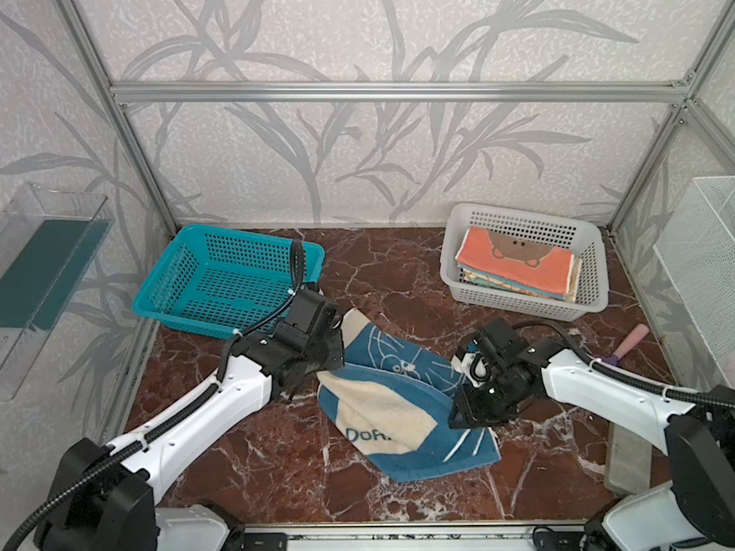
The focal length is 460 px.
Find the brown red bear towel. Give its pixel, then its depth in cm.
(535, 259), 110.7 cm
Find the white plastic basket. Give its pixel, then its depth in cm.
(551, 267), 109.4 cm
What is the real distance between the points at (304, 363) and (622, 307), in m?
0.82
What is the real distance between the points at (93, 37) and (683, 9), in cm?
111.8
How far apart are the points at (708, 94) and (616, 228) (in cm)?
40.3
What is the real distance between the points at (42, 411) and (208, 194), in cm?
61.3
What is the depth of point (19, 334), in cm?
59.3
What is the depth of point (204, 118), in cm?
104.1
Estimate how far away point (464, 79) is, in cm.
98.2
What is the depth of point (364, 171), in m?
1.16
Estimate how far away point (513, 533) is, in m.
0.80
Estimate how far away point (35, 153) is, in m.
0.79
